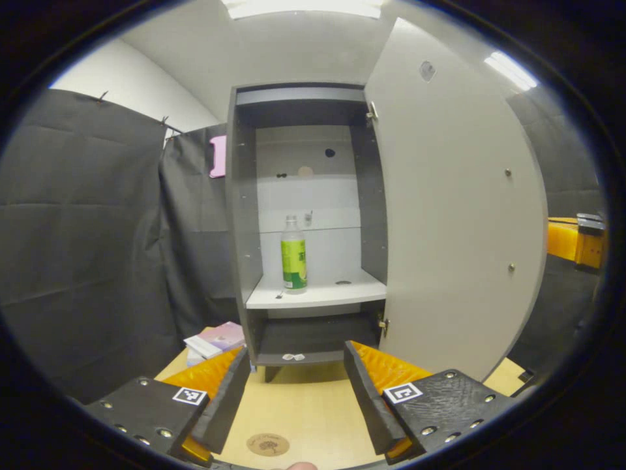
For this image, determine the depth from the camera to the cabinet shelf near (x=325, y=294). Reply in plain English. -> The distance from the camera to the cabinet shelf near (x=325, y=294) is 535 mm.
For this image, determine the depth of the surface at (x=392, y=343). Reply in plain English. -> The distance from the camera to the surface at (x=392, y=343) is 438 mm.
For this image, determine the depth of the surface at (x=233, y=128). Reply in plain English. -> The distance from the camera to the surface at (x=233, y=128) is 436 mm.
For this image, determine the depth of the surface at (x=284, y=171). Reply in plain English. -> The distance from the camera to the surface at (x=284, y=171) is 757 mm.
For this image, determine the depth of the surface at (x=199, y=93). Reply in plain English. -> The distance from the camera to the surface at (x=199, y=93) is 1750 mm.
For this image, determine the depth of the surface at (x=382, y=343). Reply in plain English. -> The distance from the camera to the surface at (x=382, y=343) is 501 mm.
